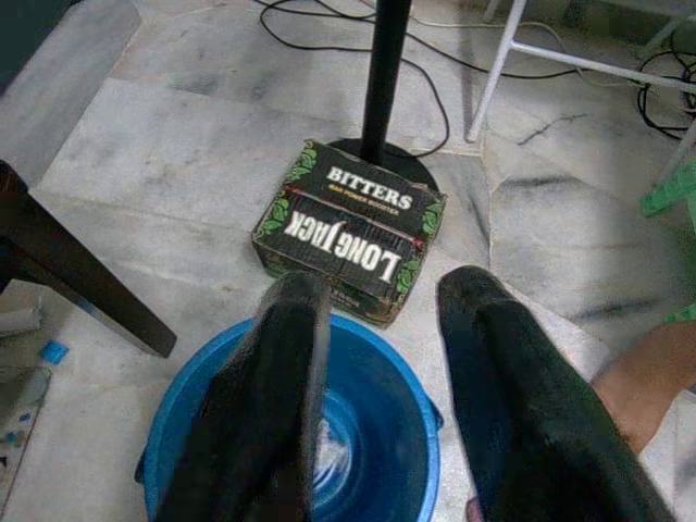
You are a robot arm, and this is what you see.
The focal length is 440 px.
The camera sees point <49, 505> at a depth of 56 cm.
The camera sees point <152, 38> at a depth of 90 cm.
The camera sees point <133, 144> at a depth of 79 cm.
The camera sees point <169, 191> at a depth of 76 cm.
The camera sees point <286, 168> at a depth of 80 cm.
